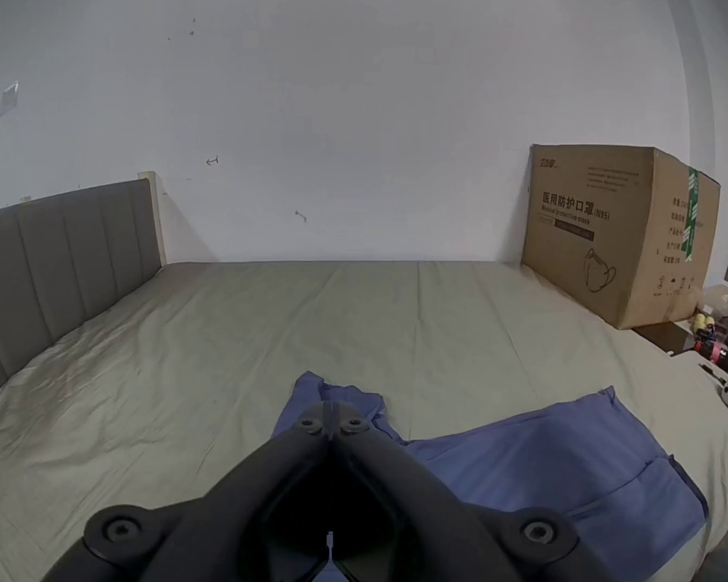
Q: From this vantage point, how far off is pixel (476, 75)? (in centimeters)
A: 91.5 centimeters.
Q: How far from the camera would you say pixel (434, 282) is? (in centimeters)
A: 94.9 centimeters.
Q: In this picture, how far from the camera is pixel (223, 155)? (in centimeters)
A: 95.9 centimeters.
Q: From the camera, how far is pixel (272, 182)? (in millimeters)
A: 1020 millimeters.
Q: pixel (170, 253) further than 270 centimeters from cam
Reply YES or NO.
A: NO.
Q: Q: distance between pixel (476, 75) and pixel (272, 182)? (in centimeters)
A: 87.8 centimeters.
